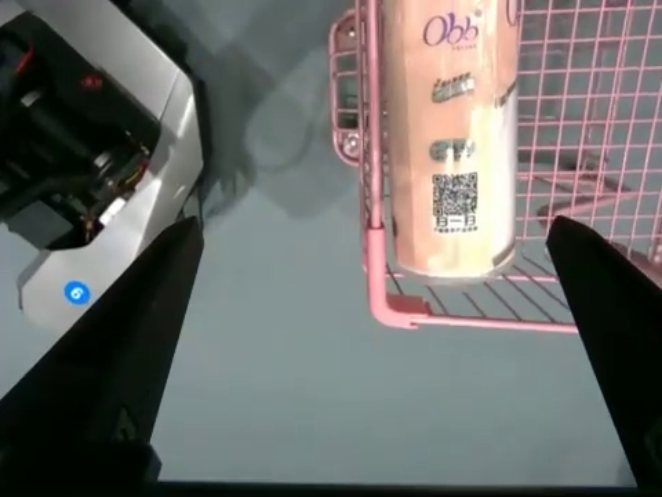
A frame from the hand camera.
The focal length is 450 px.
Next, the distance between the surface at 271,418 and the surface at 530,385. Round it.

about 2 feet

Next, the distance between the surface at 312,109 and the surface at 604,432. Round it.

about 4 feet

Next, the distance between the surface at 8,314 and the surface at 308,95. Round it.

about 3 feet

